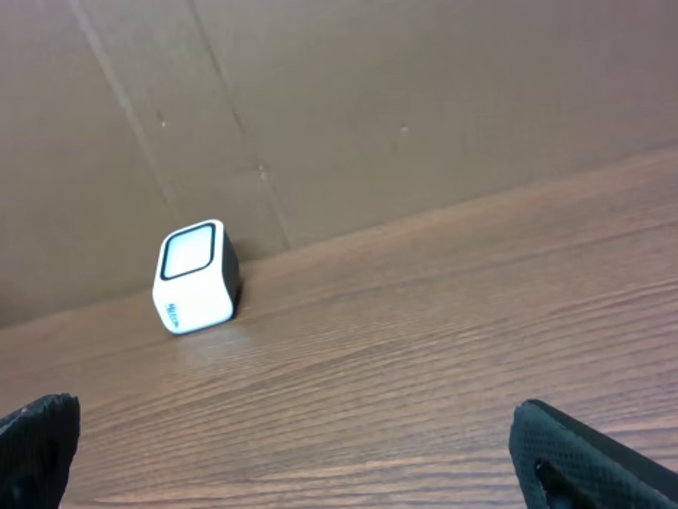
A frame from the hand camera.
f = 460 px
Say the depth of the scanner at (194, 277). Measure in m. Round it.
0.51 meters, roughly.
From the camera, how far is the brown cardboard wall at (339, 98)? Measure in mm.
I'd estimate 558 millimeters.
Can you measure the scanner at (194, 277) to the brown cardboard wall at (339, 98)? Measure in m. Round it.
Straight line: 0.28 meters.
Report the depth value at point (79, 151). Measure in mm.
610 millimeters or so.
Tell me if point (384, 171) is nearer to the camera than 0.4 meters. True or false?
false
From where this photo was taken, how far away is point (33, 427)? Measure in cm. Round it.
About 8 centimeters.
